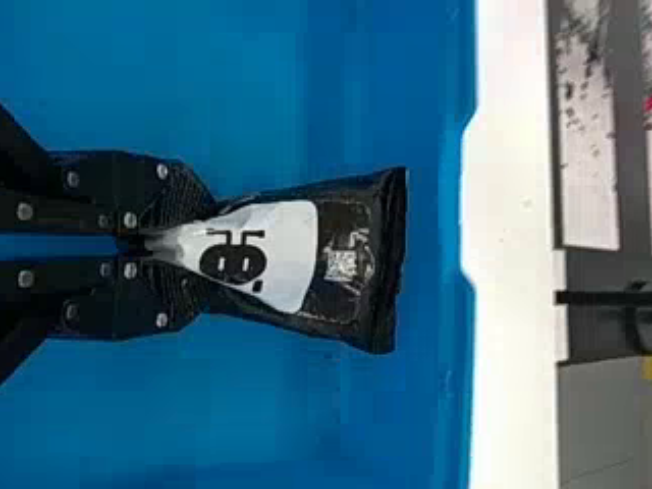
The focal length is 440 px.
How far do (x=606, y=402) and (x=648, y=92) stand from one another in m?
1.503

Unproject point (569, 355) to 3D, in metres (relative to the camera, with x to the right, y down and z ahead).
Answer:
(0.901, 0.412, 1.574)

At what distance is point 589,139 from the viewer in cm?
175.9

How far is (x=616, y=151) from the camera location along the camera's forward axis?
6.083 ft

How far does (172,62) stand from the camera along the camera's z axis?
21.8cm

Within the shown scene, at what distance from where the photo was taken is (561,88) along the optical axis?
5.533 feet

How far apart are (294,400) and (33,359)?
0.394 ft

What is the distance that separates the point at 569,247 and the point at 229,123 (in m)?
1.717

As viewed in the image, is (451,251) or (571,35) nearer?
(451,251)

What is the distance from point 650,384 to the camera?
1757 mm

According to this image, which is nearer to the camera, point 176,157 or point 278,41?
point 176,157

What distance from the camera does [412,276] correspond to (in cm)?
22.4

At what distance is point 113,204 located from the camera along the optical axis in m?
0.138

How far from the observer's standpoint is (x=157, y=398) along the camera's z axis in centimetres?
20.6

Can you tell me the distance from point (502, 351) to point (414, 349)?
0.455 ft

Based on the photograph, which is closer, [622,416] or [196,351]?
[196,351]

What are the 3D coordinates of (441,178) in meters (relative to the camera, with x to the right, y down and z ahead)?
(0.058, -0.033, 0.217)

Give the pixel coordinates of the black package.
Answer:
[355, 265]
